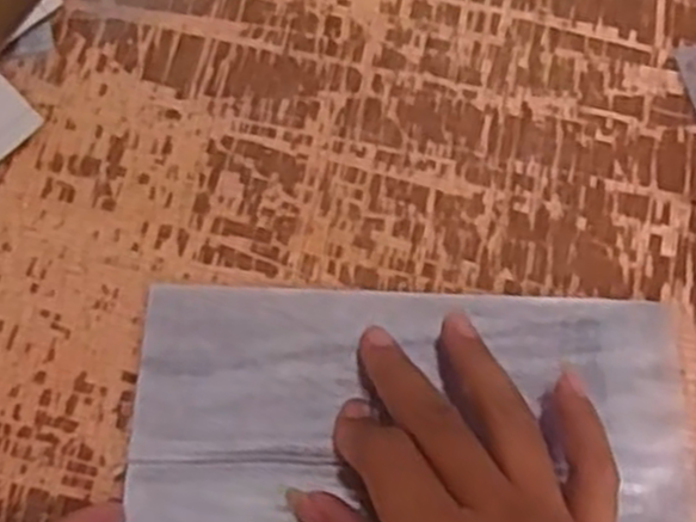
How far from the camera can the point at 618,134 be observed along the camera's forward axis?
1.460 ft

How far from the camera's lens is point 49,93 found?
1.434 feet

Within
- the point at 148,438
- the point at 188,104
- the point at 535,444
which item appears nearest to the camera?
the point at 535,444

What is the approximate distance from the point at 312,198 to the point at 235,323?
2.71 inches

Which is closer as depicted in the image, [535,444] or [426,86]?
[535,444]

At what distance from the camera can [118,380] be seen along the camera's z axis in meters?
0.394

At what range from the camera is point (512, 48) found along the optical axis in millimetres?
459

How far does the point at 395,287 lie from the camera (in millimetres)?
414

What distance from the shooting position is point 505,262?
0.419 m

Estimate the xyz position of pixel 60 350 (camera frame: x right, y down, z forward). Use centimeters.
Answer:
(-11.9, 3.6, 39.8)

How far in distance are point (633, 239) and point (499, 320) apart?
7.5 cm

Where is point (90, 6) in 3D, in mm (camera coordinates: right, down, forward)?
(-126, -125, 453)

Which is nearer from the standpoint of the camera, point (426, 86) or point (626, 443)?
point (626, 443)

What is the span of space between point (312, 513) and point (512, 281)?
0.134 m

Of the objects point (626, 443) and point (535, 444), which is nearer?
point (535, 444)

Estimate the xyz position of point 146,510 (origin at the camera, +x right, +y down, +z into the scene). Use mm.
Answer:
(-78, 95, 377)

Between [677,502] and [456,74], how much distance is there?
0.210 m

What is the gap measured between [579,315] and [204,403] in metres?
0.160

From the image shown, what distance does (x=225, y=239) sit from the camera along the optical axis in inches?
16.43

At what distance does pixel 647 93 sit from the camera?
0.454 meters

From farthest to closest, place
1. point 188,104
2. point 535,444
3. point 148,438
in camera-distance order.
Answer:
point 188,104 > point 148,438 > point 535,444

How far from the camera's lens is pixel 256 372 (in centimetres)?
39.0

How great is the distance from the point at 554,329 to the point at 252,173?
0.149 m
